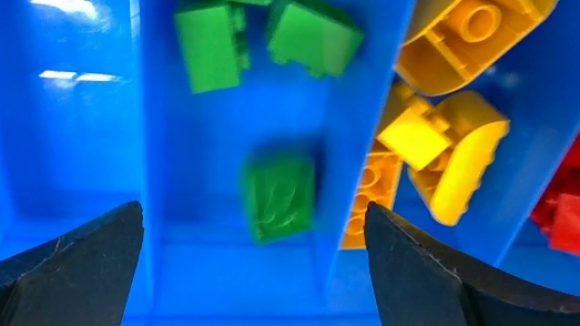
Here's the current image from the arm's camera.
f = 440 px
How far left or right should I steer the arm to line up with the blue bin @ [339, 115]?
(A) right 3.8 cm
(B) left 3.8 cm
(A)

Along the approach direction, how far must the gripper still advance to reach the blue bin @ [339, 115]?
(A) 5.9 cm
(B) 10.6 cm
(A)

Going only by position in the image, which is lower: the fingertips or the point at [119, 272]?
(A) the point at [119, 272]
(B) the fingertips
(A)

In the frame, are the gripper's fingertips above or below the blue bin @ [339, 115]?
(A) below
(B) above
(A)

